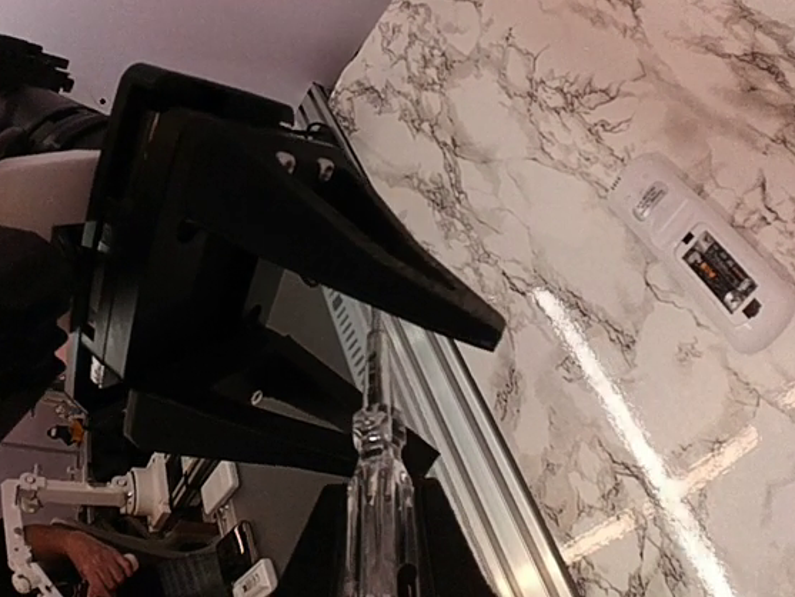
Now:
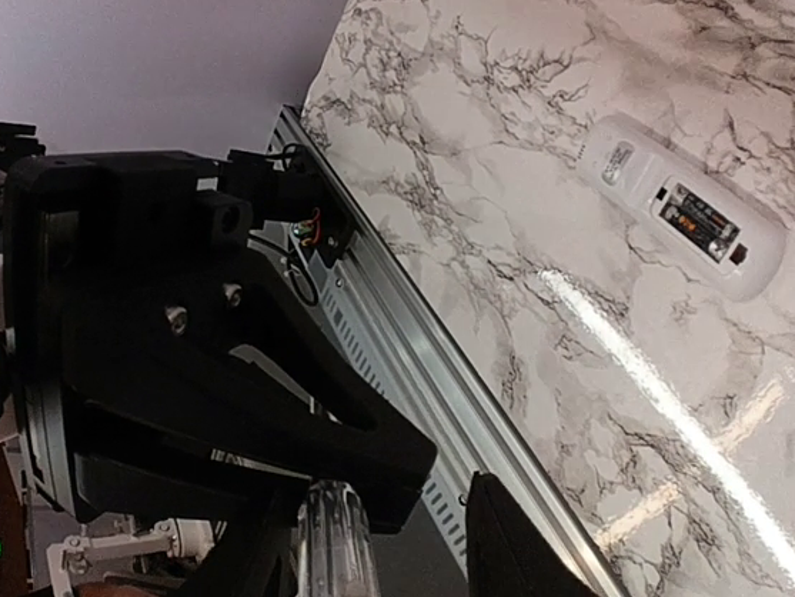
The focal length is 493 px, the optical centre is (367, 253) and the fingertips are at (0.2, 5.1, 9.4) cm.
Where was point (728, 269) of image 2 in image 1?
[740, 321]
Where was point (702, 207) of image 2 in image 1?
[725, 258]
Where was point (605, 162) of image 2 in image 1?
[639, 197]
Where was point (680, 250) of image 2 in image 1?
[696, 295]
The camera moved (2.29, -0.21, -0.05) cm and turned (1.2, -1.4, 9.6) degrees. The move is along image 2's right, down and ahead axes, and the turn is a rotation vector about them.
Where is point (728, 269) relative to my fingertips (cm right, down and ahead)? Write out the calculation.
Match in image 1: (740, 321)
Lens distortion: too large to triangulate
Estimated depth ≈ 20.1 cm
Right of the camera ≈ 18.1 cm
Down from the camera ≈ 0.8 cm
Offset = (right, down, depth) - fingertips = (18.1, 0.8, 20.1) - (0.2, 5.1, 9.4) = (17.9, -4.3, 10.7) cm
Between the fingers? no
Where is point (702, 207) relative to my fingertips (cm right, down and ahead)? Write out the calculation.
Match in image 1: (725, 258)
Lens distortion: too large to triangulate
Estimated depth ≈ 21.4 cm
Right of the camera ≈ 17.4 cm
Down from the camera ≈ -2.4 cm
Offset = (right, down, depth) - fingertips = (17.4, -2.4, 21.4) - (0.2, 5.1, 9.4) = (17.2, -7.5, 12.0) cm
Between the fingers? no
